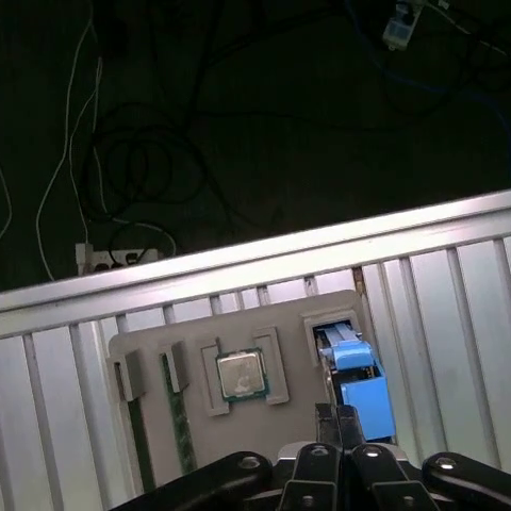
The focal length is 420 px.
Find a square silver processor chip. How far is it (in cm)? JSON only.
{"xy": [241, 369], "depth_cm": 32.4}
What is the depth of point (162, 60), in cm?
120.0
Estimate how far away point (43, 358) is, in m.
0.345
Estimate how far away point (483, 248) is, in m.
0.347
